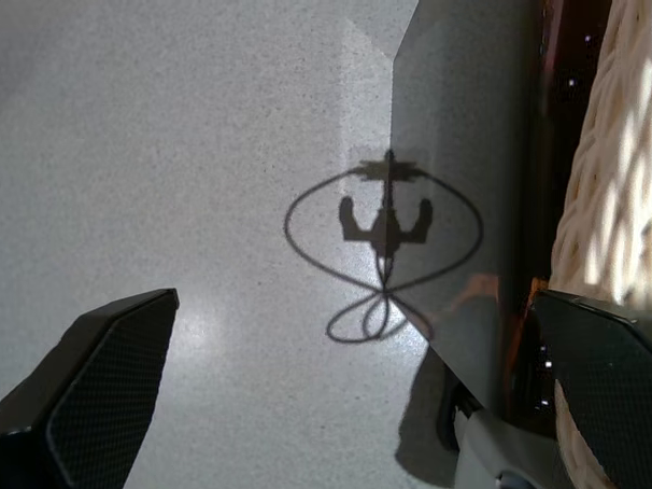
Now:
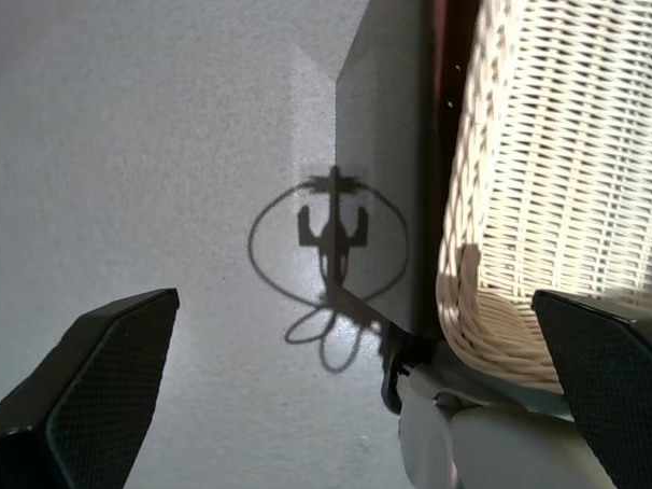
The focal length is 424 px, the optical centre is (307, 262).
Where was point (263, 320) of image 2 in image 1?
[301, 332]
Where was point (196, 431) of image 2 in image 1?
[226, 447]
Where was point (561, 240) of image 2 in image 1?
out of view
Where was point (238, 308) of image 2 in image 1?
[274, 318]
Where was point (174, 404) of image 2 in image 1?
[204, 416]
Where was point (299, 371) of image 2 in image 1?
[340, 391]
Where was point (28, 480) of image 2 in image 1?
on the gripper
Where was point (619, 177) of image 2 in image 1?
out of view
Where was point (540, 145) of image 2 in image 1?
out of view
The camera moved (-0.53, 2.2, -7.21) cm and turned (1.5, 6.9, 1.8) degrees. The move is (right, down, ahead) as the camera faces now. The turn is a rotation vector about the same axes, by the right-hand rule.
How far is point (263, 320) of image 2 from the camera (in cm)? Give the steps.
Same point in image 1: (301, 332)
Lens distortion: small
With the camera's turn undone = (301, 332) rotated by (-1.5, -6.9, -1.8) degrees = (252, 345)
Disparity in y = 345 - 320 = 25 px
Pixels from centre = 345 - 262 = 83 px
Depth = (focal length * move down - pixels from centre * move ahead) / disparity = (424 * 2.2 - 83 * (-7.21)) / 25 = (932.8 - (-598.43)) / 25 = 1531.23 / 25 = 61.2 cm
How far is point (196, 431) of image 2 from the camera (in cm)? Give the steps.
Same point in image 1: (226, 447)
Lens distortion: small
With the camera's turn undone = (226, 447) rotated by (-1.5, -6.9, -1.8) degrees = (177, 470)
Disparity in y = 470 - 431 = 39 px
Pixels from centre = 470 - 262 = 208 px
Depth = (focal length * move down - pixels from centre * move ahead) / disparity = (424 * 2.2 - 208 * (-7.21)) / 39 = (932.8 - (-1499.68)) / 39 = 2432.48 / 39 = 62.4 cm
